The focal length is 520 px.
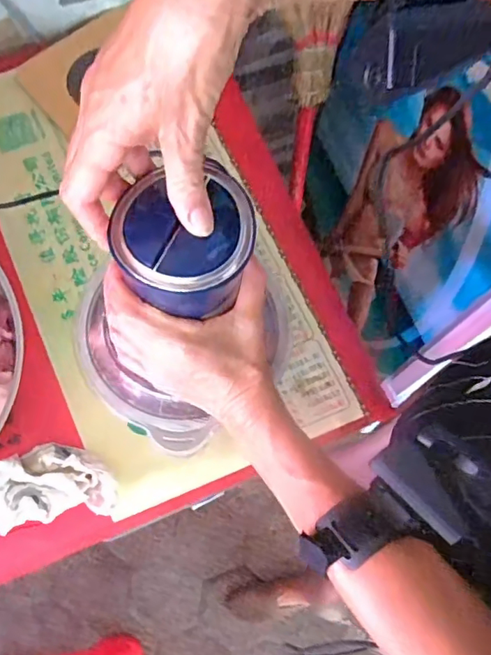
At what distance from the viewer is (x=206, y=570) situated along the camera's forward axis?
109.2cm

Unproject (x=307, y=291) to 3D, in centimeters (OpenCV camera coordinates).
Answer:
(5.8, -2.5, 57.2)

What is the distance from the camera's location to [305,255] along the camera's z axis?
59.6 centimetres

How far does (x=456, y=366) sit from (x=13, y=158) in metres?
0.504

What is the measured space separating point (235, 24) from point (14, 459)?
0.384m

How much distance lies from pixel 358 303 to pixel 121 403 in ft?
2.173

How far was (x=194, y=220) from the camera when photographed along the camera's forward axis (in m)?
0.306

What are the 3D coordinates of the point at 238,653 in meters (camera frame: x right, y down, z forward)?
(-0.016, 0.705, 0.990)

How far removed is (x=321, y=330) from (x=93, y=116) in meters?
0.343

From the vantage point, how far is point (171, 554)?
1.096m

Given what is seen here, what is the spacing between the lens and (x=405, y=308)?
874mm

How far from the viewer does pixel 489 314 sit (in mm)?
708

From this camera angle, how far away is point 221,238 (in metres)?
0.353

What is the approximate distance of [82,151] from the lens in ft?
0.897

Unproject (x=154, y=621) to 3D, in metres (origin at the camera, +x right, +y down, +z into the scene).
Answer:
(-0.199, 0.646, 0.996)

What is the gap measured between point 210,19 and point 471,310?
59.8 cm

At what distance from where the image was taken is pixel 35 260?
0.559 meters
